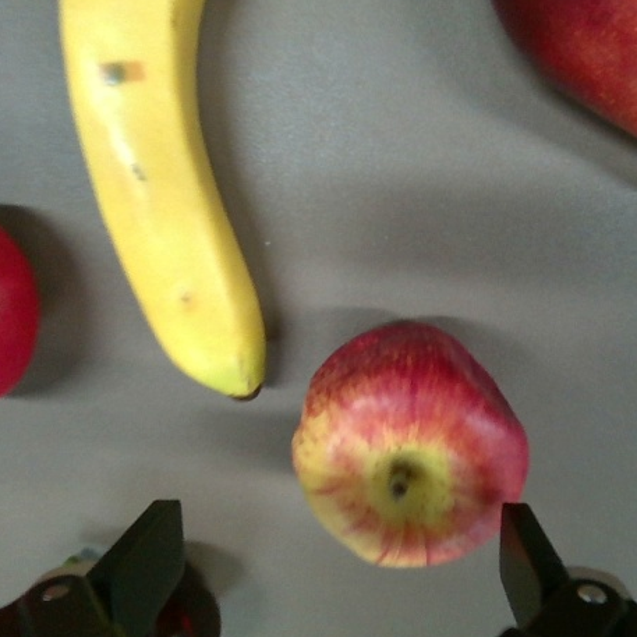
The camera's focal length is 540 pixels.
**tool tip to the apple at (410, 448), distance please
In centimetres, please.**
4.1 centimetres away.

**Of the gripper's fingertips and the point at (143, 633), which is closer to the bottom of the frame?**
The point at (143, 633) is closer to the bottom edge than the gripper's fingertips.

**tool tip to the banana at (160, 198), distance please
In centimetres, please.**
11.2 centimetres away.

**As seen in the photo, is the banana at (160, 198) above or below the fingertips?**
In the photo, the banana at (160, 198) is above the fingertips.

